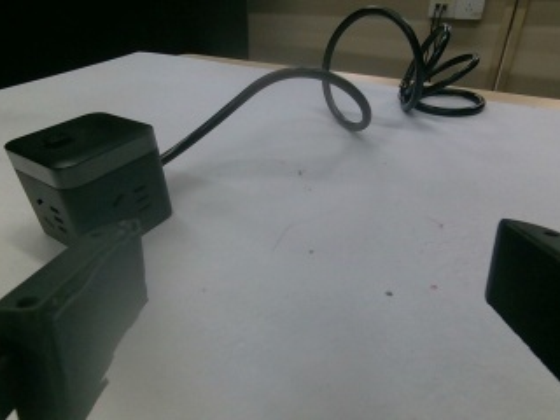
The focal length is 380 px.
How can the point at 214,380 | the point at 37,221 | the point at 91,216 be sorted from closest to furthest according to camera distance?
the point at 214,380
the point at 91,216
the point at 37,221

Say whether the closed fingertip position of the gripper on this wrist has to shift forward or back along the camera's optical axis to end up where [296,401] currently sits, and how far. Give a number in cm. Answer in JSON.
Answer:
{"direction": "forward", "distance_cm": 2.4}

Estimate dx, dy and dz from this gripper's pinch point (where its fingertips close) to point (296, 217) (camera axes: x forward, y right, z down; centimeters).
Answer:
(11.7, 0.1, -0.2)

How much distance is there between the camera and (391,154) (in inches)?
11.55

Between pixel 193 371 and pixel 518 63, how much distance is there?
57.03 inches

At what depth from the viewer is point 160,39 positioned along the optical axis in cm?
106.0

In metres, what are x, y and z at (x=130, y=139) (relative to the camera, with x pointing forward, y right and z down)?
(0.197, -0.078, -0.037)

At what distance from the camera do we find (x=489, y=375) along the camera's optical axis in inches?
5.52

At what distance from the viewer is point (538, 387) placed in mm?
135

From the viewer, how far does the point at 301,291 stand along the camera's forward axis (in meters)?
0.181

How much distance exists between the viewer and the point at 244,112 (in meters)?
0.384

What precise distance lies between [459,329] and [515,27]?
1.373 metres

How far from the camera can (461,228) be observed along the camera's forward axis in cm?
21.3

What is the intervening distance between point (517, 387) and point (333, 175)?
16.8 centimetres

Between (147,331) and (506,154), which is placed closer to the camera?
(147,331)

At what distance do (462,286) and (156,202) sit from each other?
0.169 metres

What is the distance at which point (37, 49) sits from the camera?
802 mm

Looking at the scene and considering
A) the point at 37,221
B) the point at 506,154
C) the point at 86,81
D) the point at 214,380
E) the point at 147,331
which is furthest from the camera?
the point at 86,81

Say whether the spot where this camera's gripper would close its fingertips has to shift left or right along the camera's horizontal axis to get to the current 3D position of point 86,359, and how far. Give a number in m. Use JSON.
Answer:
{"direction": "left", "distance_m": 0.043}

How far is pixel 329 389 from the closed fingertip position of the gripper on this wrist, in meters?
0.066

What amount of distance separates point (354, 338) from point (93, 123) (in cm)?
18.2

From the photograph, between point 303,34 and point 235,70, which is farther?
point 303,34

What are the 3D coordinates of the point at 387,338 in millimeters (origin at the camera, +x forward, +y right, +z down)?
(157, 44, 53)

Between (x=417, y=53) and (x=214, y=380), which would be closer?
(x=214, y=380)

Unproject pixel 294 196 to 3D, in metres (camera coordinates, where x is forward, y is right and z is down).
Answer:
(0.250, 0.010, -0.009)

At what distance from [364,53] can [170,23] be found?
0.730m

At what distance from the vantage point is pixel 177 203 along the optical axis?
249 millimetres
